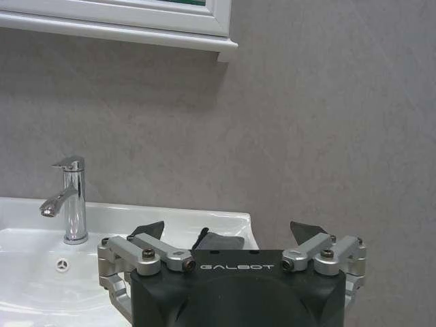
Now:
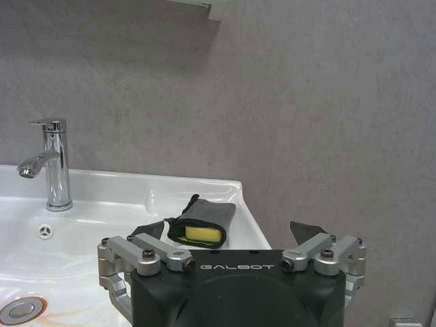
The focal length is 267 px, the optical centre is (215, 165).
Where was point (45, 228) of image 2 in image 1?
[63, 262]
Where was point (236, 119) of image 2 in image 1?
[244, 153]
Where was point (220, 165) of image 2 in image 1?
[229, 197]
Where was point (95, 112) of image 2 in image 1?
[110, 149]
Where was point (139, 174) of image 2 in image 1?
[152, 206]
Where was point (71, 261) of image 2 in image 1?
[86, 294]
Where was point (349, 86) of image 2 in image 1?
[355, 120]
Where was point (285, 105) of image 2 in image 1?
[292, 140]
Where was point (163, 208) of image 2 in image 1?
[174, 241]
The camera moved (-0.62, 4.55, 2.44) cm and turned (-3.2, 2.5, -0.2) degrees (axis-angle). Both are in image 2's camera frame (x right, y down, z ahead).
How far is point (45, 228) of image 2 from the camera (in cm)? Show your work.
Match in image 1: (63, 262)
Lens distortion: small
Without the rotation = (63, 262) rotated by (3.2, -2.5, 0.2) degrees = (50, 247)
Disparity in y = 247 − 228 = 19 px
Pixels from centre = 247 − 165 = 82 px
Depth = (focal length × move down − pixels from centre × move ahead) / disparity = (267 × 4.55 − 82 × 2.44) / 19 = (1214.85 − 200.08) / 19 = 1014.77 / 19 = 53.4 cm
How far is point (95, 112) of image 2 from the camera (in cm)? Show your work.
Match in image 1: (110, 149)
Lens distortion: small
Without the rotation = (110, 149) rotated by (3.2, -2.5, 0.2) degrees = (96, 133)
Disparity in y = 133 − 112 = 21 px
Pixels from centre = 133 − 165 = -32 px
Depth = (focal length × move down − pixels from centre × move ahead) / disparity = (267 × 4.55 − (-32) × 2.44) / 21 = (1214.85 − (-78.08)) / 21 = 1292.93 / 21 = 61.6 cm
